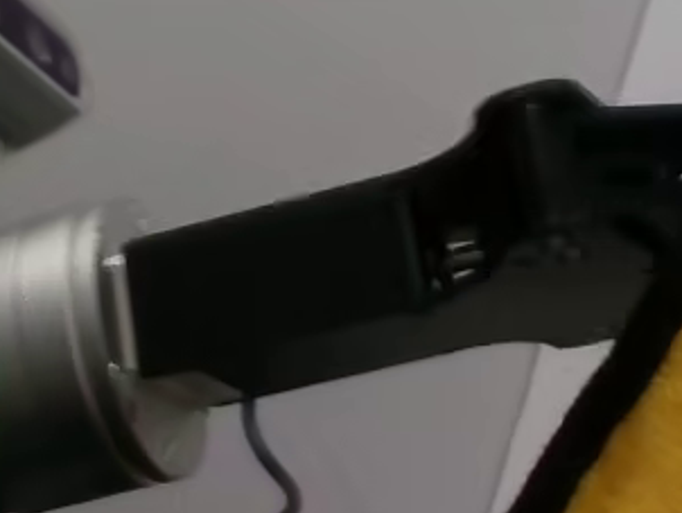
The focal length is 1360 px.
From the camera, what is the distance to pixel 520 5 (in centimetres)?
75.0

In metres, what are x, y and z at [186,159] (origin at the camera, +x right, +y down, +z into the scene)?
(-0.073, -0.046, 0.651)

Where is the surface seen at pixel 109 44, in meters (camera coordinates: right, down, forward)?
(-0.105, -0.097, 0.626)

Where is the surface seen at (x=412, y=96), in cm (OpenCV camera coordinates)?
(3.7, -8.5, 71.7)

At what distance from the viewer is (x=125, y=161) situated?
0.63m

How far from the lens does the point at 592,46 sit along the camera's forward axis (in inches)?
30.78

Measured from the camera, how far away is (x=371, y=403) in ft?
2.31

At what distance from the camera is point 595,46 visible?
783mm

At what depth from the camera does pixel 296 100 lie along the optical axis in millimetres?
680

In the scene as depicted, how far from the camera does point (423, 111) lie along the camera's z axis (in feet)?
2.37

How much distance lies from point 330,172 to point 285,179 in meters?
0.03

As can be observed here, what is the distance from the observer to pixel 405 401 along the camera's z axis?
0.72 m

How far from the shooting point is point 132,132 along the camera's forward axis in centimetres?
63.5

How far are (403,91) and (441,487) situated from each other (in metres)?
0.21
